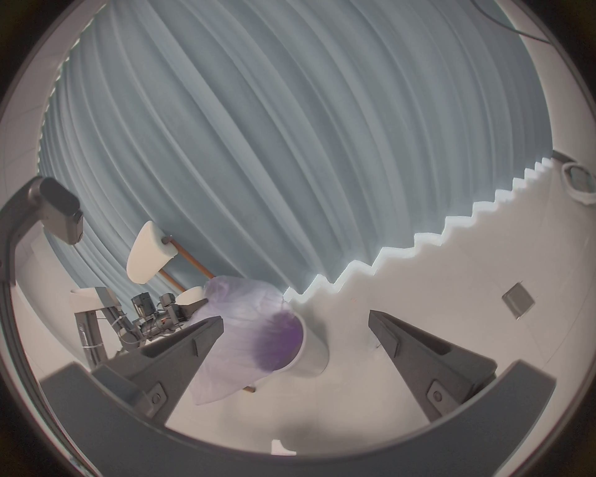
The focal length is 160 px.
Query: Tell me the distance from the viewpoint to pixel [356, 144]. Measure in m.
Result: 0.490 metres, roughly.
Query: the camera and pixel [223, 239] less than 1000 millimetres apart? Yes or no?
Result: yes
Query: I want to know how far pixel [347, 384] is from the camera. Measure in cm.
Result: 42.3 centimetres, roughly.
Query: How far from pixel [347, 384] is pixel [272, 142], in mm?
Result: My estimate is 881 millimetres.
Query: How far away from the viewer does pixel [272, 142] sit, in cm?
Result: That's 50.0 centimetres.
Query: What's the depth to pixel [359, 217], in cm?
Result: It's about 66.7 centimetres away.
